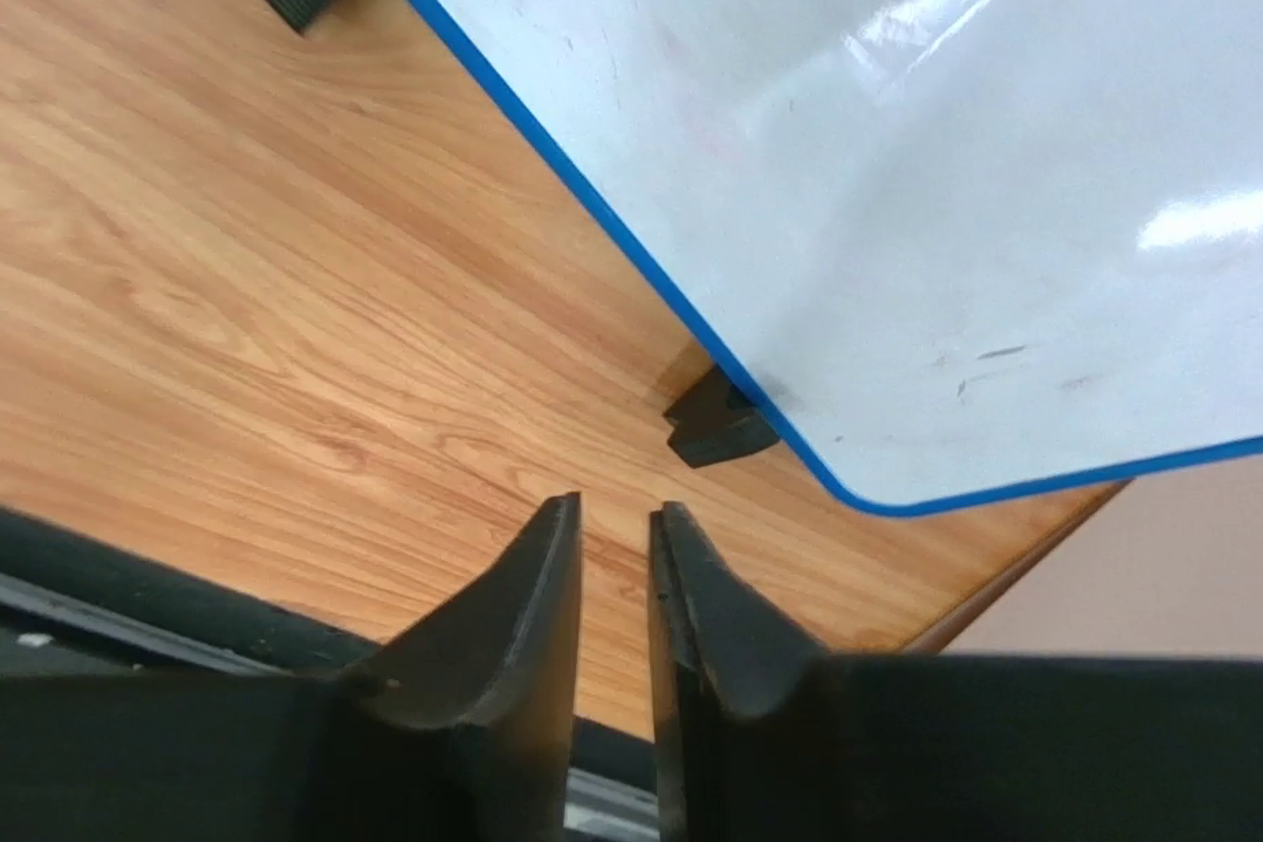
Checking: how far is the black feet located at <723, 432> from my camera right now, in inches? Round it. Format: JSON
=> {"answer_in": 10}
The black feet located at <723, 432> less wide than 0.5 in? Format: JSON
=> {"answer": false}
